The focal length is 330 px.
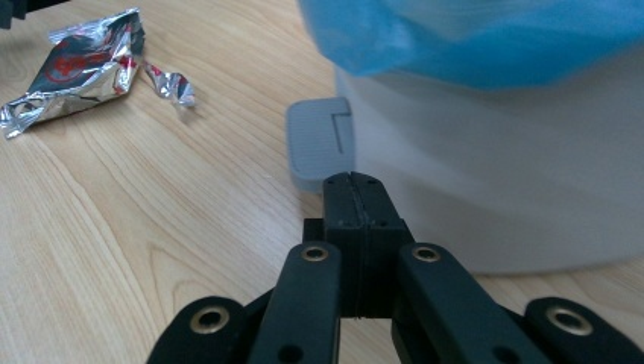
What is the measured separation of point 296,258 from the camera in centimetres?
7.0

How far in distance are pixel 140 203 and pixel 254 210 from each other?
0.07 metres

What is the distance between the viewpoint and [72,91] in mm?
243

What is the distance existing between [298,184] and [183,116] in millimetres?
136

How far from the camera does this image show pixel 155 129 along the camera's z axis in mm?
244

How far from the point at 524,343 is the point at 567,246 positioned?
0.439 feet

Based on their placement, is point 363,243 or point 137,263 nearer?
point 363,243

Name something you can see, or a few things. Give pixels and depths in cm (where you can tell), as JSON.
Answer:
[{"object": "blue liner", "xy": [473, 37]}, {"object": "grey foot pedal", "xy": [319, 144], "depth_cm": 17.9}]

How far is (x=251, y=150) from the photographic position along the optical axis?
223 mm

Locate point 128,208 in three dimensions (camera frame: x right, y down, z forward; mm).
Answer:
(-115, 16, 195)

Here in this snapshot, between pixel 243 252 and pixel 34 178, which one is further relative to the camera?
pixel 34 178

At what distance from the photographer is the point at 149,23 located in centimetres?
37.4

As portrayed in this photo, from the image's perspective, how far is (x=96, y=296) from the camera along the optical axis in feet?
0.53

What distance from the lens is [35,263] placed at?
0.17m

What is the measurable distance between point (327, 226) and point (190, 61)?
290 millimetres

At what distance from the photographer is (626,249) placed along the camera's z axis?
15.0 cm

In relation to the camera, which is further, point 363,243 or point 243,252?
point 243,252

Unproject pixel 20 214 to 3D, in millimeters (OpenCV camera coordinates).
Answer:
(-180, 20, 196)
